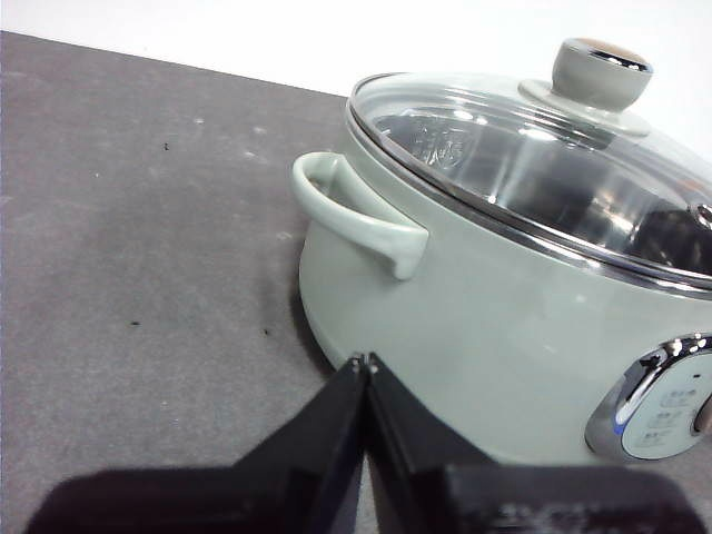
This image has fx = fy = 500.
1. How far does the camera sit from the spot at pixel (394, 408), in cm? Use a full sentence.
The z-distance from the camera to the spot at pixel (394, 408) is 9.8 centimeters.
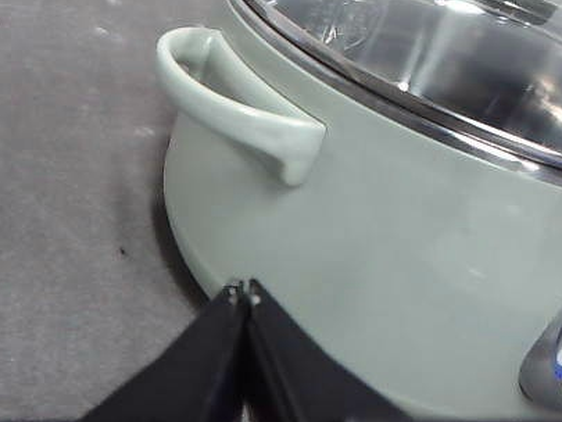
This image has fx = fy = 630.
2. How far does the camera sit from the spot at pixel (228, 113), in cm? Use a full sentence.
The z-distance from the camera to the spot at pixel (228, 113) is 20.4 centimeters.
